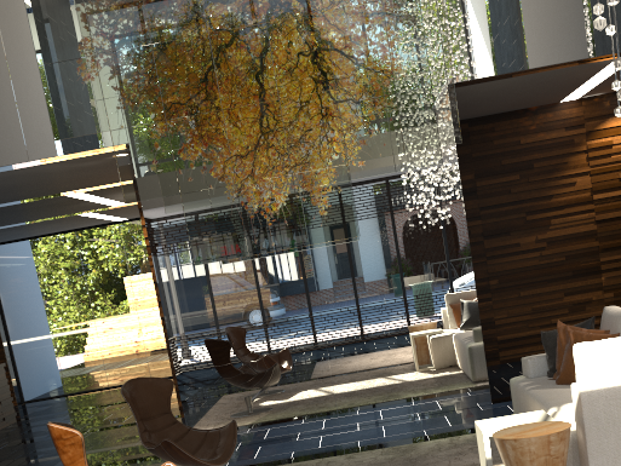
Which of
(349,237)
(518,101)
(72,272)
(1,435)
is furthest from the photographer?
(72,272)

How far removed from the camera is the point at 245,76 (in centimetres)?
866

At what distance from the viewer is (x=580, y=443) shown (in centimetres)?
525

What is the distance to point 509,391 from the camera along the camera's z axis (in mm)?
10043

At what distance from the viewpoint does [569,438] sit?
16.6 ft

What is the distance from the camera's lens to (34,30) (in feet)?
28.7

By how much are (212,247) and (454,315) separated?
2.32 m

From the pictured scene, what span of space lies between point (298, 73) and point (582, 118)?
4884 mm

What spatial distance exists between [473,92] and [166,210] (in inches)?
122

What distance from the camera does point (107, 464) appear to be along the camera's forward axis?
9.81m

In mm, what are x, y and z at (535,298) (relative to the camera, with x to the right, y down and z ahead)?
(2627, 752, 12326)

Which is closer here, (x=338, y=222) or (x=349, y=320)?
(x=338, y=222)

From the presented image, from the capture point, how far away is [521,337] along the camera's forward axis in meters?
12.3

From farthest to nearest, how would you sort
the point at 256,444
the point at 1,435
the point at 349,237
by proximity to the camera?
the point at 1,435 > the point at 256,444 > the point at 349,237

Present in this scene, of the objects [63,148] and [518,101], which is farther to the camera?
[518,101]

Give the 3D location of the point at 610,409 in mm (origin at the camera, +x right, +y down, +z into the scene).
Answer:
(1495, 859, 5124)

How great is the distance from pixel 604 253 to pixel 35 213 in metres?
7.43

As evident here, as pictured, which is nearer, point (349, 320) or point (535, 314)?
point (349, 320)

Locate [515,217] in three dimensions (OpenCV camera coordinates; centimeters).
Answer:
(235, -16, 1236)

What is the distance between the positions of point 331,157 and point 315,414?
2367mm

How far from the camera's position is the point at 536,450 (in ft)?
16.2

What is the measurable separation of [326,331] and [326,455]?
1530 mm

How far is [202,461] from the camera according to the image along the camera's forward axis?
22.9 ft
